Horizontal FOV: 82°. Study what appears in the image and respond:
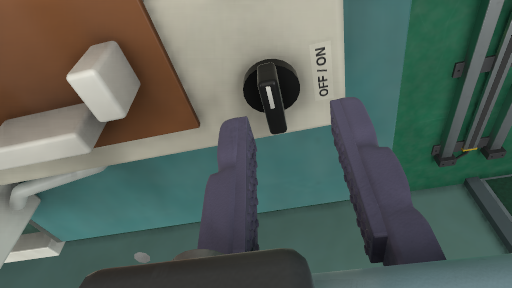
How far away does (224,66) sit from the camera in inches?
5.19

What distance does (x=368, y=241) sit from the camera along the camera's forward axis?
7.7 cm

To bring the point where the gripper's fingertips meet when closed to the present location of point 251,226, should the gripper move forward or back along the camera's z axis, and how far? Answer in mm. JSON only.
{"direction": "back", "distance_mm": 33}

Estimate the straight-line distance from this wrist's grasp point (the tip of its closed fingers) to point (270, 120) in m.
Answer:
0.012

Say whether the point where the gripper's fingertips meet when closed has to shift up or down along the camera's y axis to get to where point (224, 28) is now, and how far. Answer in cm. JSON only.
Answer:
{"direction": "up", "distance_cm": 4.1}

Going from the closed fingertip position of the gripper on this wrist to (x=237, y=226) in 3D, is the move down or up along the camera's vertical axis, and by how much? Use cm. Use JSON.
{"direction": "down", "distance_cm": 2.8}

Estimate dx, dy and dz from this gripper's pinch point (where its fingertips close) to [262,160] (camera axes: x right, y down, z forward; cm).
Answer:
(0.7, 2.0, 13.8)

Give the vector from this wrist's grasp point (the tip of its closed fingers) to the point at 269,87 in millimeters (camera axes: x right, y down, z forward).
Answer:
(6, -16, -4)

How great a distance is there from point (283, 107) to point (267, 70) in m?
0.019

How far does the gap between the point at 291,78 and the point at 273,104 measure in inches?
0.71

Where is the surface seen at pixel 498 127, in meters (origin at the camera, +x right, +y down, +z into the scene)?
(0.993, -0.068, 1.209)

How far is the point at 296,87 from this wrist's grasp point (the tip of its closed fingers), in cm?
3.1

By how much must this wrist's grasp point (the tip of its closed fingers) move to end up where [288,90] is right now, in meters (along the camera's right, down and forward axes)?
(0.016, -0.019, 0.015)

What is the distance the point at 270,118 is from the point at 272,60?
25 mm

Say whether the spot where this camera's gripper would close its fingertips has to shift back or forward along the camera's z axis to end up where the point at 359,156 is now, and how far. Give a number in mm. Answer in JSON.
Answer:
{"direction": "back", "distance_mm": 31}

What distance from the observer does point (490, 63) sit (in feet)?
3.362

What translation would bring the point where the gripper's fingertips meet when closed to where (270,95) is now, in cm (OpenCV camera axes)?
(0.7, -1.4, -0.2)

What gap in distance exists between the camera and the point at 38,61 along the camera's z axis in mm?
124

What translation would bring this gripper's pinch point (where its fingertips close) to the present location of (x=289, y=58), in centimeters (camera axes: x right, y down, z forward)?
(1.6, -3.2, 1.1)

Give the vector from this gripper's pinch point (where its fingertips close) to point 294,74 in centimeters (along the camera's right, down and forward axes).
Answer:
(1.8, -2.5, 1.0)
